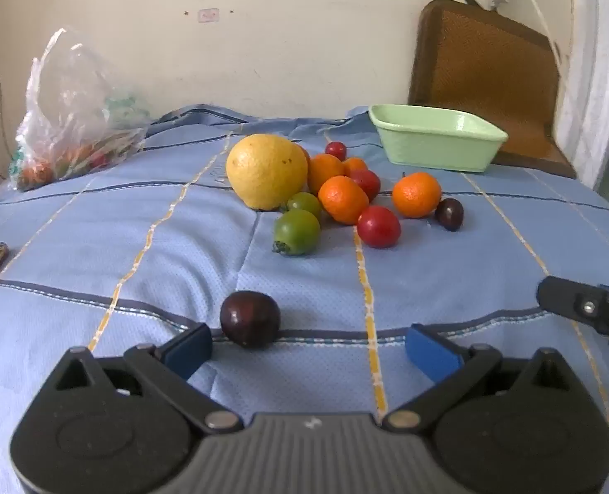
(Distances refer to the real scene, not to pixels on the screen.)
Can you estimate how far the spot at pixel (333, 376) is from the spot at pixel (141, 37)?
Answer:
22.5 in
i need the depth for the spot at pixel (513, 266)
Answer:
7.5 in
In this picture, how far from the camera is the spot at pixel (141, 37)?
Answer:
15.1 in
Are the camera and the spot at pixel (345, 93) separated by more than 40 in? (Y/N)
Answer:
N
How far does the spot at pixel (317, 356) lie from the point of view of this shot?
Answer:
5.4 in
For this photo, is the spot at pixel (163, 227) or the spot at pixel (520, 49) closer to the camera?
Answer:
the spot at pixel (163, 227)
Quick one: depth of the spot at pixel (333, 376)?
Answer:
5.1 in
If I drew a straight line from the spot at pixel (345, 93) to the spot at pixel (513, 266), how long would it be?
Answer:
16.2 in
